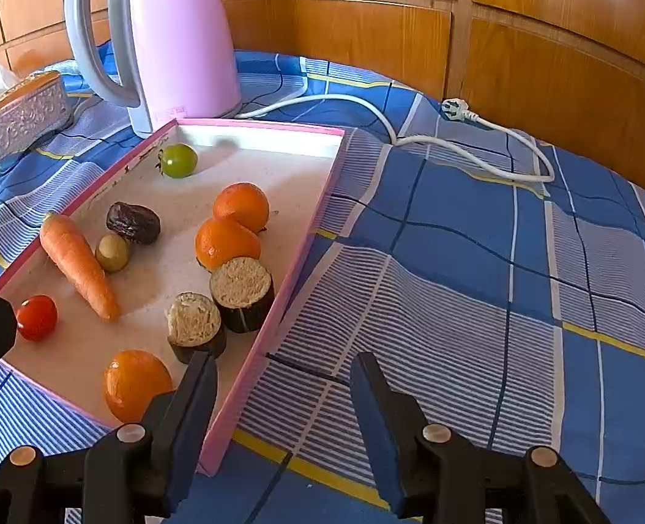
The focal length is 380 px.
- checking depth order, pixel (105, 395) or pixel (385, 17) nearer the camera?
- pixel (105, 395)
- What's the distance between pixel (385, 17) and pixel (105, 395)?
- 501 millimeters
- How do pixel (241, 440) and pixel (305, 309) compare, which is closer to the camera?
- pixel (241, 440)
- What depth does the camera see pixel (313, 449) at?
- 157 millimeters
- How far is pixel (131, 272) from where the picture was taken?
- 227 millimeters
